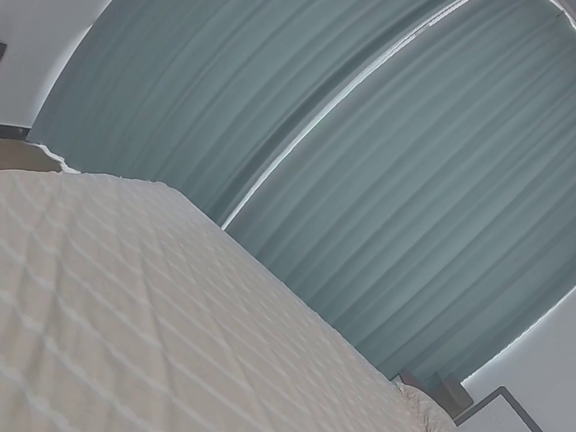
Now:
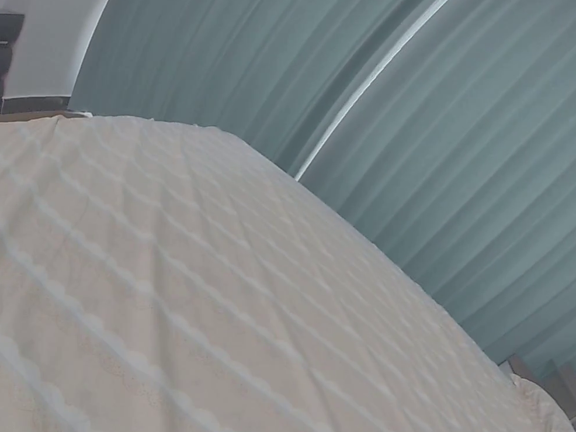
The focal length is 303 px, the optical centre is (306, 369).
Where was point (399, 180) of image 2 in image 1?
[307, 229]
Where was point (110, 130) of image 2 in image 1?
[98, 186]
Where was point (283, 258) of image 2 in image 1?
[218, 289]
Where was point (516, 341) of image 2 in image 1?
[405, 357]
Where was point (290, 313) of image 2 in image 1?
[224, 323]
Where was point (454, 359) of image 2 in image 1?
[342, 363]
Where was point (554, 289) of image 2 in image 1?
[434, 313]
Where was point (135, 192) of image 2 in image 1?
[126, 240]
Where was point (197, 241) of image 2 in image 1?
[167, 276]
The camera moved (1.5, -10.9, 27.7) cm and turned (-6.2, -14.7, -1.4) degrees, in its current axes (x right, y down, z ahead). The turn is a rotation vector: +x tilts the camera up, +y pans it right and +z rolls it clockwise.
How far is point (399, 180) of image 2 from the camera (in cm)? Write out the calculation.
Match in image 1: (307, 229)
Lens distortion: too large to triangulate
Depth by eye ≈ 113.5 cm
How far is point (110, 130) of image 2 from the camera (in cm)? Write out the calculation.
Match in image 1: (98, 186)
Lens distortion: too large to triangulate
Depth by eye ≈ 45.3 cm
